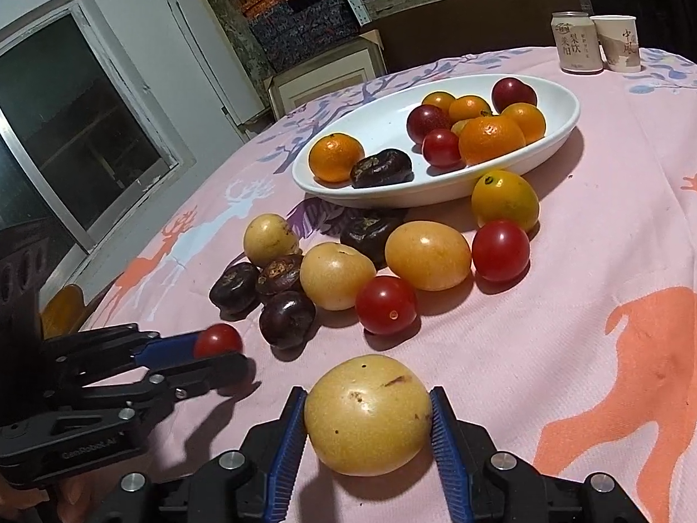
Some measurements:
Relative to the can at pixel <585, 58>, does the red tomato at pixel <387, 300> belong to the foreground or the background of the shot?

the foreground

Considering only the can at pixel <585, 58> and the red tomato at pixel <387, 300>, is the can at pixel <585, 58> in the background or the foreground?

the background

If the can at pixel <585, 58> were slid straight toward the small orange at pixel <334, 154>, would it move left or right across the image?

left

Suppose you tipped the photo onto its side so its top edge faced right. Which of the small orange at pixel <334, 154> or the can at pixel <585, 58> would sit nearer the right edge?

the can

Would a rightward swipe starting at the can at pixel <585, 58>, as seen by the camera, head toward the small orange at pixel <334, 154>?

no

